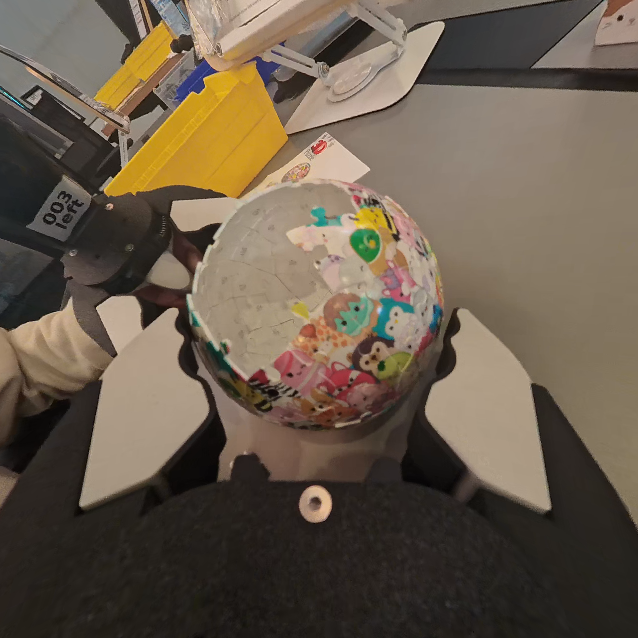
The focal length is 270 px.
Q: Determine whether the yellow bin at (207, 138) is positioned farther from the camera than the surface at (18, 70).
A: No
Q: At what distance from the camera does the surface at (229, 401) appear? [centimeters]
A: 24.6 cm
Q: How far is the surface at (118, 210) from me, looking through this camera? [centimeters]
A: 19.1 cm
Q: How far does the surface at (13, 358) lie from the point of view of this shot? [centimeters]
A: 30.8 cm
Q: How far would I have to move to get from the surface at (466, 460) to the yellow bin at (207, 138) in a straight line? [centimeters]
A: 45.2 cm
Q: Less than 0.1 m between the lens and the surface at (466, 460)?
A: Yes
